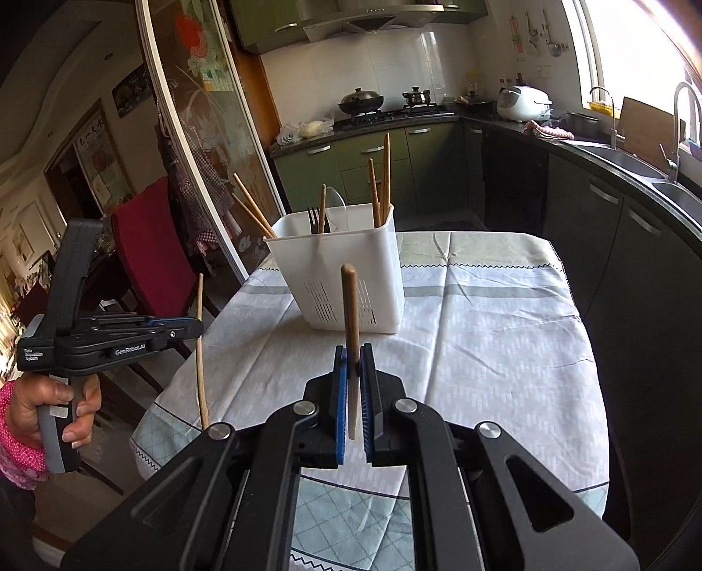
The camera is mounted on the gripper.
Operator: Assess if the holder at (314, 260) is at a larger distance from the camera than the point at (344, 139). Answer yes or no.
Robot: No.
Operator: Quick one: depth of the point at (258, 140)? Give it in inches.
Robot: 55 inches.
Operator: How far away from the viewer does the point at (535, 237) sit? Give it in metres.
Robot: 0.42 metres.
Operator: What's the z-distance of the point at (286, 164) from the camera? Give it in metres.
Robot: 1.60 metres.
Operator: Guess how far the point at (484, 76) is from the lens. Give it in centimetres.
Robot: 140 centimetres.
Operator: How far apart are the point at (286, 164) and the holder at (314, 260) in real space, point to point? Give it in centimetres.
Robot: 157 centimetres.
